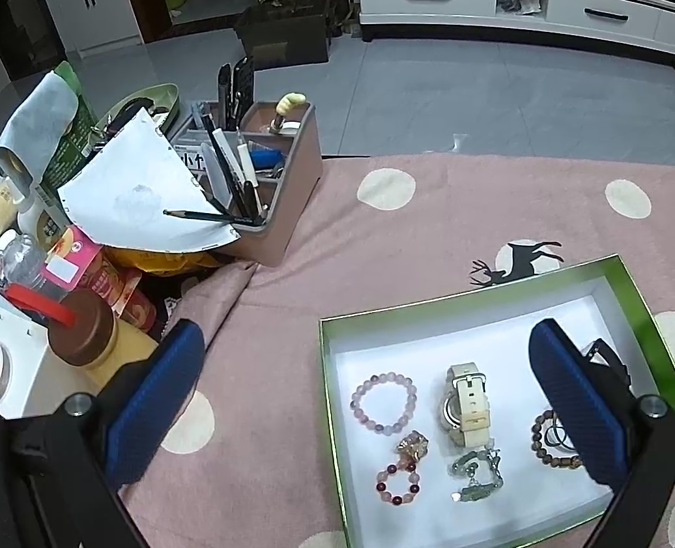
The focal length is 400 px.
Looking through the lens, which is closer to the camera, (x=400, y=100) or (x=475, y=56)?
(x=400, y=100)

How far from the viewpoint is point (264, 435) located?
33.7 cm

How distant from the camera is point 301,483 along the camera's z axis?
310mm

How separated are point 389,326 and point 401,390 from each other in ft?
0.205

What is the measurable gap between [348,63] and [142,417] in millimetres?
1684

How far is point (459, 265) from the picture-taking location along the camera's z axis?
1.334 ft

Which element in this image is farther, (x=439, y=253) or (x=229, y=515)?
(x=439, y=253)

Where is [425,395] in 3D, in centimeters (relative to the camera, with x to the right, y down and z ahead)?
(7.5, 10.9, 33.7)

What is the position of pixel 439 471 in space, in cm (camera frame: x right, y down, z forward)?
(8.0, 16.8, 29.9)

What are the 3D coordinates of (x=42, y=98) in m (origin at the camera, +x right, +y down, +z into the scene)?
(-0.364, -0.190, 0.351)

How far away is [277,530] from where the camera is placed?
28.8 cm

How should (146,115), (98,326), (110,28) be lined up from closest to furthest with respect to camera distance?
(98,326) < (146,115) < (110,28)

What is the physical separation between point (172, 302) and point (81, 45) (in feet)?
9.146

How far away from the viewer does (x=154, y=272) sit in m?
0.381

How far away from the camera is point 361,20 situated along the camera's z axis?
1490 millimetres

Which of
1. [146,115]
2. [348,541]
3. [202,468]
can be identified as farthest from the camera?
[146,115]

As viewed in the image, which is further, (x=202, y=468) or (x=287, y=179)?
(x=287, y=179)

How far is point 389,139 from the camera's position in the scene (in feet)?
3.940

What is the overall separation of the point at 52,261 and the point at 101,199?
0.104 metres

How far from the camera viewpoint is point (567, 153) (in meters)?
1.079

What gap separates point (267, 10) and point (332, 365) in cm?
167.4

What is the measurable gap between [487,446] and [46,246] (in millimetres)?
568

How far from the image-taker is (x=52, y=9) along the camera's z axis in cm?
178.8
